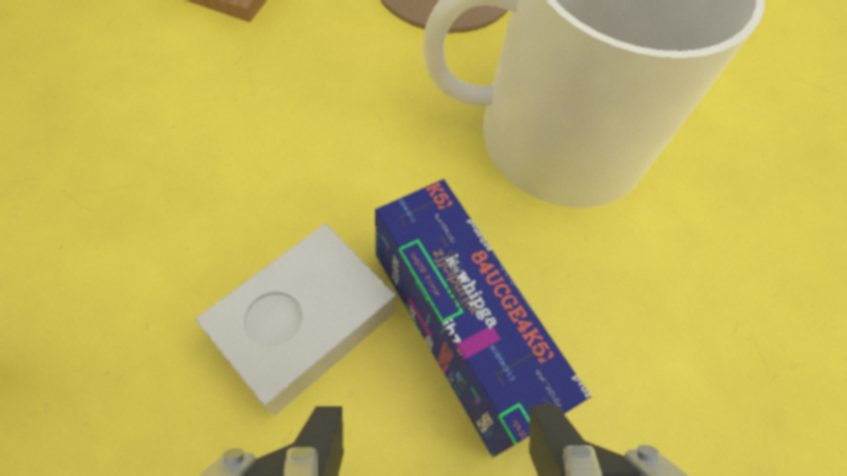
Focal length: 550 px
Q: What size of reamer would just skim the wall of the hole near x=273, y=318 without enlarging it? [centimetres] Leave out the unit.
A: 2.3
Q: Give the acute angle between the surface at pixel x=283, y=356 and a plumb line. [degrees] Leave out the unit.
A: 90
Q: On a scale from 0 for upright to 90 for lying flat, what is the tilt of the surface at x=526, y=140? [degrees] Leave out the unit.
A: 0
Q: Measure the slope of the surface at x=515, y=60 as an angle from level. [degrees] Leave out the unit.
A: 90
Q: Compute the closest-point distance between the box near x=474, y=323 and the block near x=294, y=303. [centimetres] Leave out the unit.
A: 0.5
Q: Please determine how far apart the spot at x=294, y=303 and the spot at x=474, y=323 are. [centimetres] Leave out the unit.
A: 7.6
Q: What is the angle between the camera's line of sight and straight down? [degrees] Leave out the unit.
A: 28
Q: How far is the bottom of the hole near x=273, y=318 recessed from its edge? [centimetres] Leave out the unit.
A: 0.3
